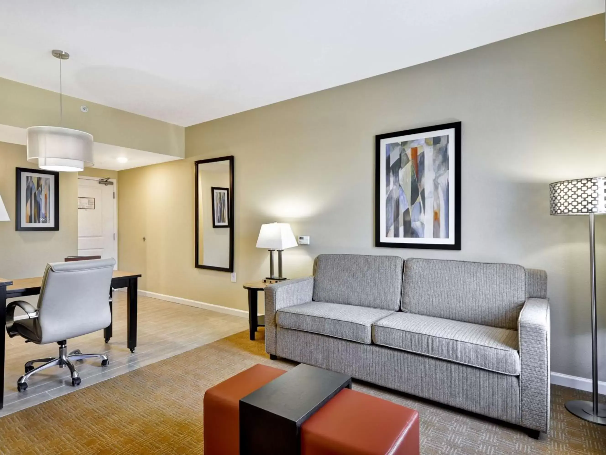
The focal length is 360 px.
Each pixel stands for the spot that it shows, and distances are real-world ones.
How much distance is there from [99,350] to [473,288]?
325 centimetres

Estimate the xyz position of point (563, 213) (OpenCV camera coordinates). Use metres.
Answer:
(1.57, -0.08, 2.17)

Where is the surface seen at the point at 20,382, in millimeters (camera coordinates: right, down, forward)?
(-1939, 1063, 2423)

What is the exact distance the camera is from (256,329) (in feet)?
12.0

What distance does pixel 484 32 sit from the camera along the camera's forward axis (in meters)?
2.60

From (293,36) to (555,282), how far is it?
2.59 m

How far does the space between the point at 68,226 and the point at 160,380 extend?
3.13 m

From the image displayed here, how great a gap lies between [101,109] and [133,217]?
219 cm

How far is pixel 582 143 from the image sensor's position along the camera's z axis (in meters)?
2.49

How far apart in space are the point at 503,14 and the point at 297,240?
2580mm

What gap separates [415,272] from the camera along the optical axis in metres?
2.89

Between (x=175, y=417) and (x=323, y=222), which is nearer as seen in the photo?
(x=175, y=417)

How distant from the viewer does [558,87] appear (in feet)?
8.38

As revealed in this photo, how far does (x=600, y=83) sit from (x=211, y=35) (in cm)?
270

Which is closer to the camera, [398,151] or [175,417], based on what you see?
[175,417]

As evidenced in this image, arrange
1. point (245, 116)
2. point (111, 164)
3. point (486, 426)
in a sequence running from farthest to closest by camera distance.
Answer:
point (111, 164)
point (245, 116)
point (486, 426)

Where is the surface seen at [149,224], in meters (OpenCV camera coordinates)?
(-2.43, -0.05, 5.61)

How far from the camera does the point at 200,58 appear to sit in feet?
9.67

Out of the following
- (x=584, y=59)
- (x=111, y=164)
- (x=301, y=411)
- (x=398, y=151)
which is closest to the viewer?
(x=301, y=411)

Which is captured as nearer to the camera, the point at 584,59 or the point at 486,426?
the point at 486,426

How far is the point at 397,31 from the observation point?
2560mm

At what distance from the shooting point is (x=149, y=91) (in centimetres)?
366

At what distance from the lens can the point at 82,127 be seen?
3.91 metres
